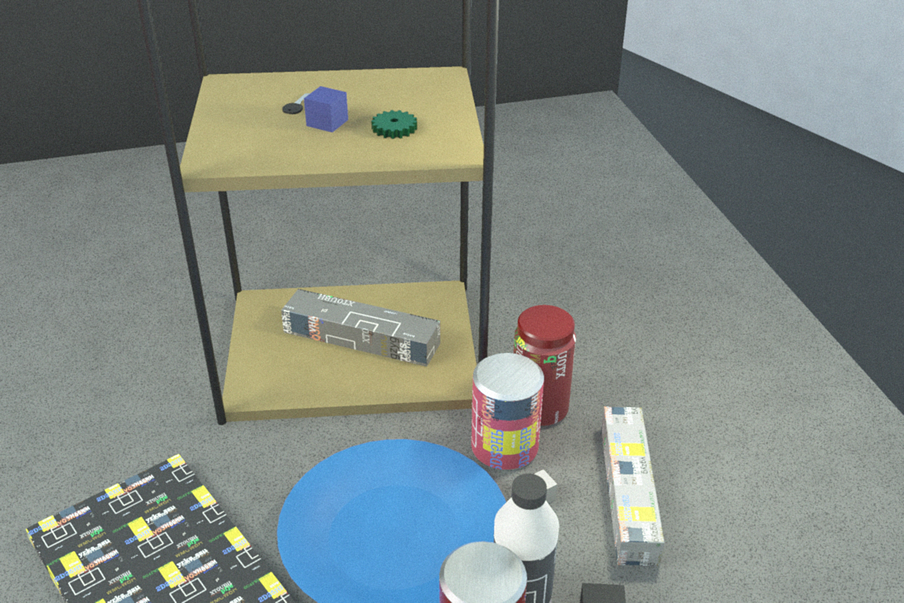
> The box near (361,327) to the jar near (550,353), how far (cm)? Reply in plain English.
Around 25.0 centimeters, point to point.
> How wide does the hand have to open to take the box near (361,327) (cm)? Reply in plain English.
About 5.7 centimeters, judging by the image.
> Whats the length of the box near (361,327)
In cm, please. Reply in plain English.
I make the box near (361,327) about 19.7 centimeters.
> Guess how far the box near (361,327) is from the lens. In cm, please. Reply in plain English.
I'd estimate 120.8 centimeters.
